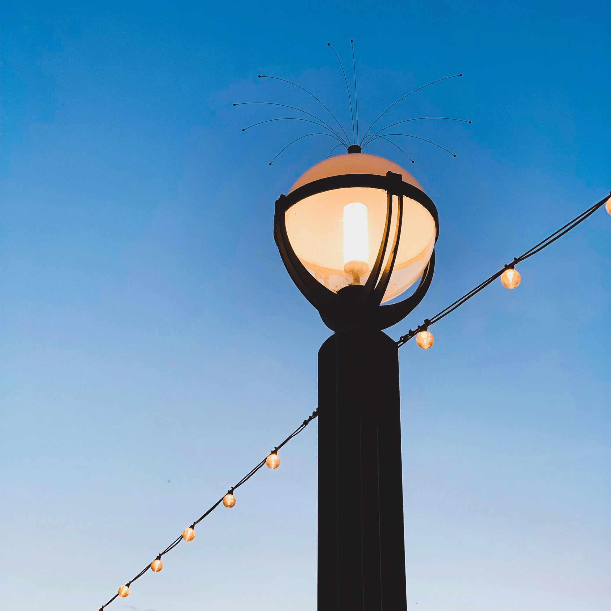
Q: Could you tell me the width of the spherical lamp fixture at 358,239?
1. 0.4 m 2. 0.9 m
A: 1
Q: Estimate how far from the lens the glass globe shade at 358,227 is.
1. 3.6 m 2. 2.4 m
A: 2
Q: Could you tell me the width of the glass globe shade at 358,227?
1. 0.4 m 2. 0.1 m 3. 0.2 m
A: 1
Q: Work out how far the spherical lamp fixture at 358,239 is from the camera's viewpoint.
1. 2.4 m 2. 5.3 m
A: 1
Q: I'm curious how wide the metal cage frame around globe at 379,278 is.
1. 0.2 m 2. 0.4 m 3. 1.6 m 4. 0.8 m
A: 2
